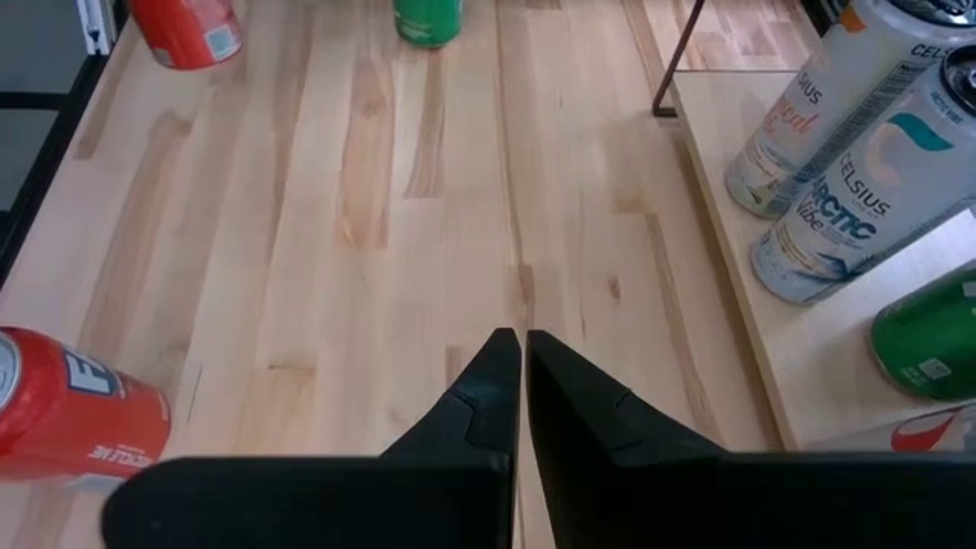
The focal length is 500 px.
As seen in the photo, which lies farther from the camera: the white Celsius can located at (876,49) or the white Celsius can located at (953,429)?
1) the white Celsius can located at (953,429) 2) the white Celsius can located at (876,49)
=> 2
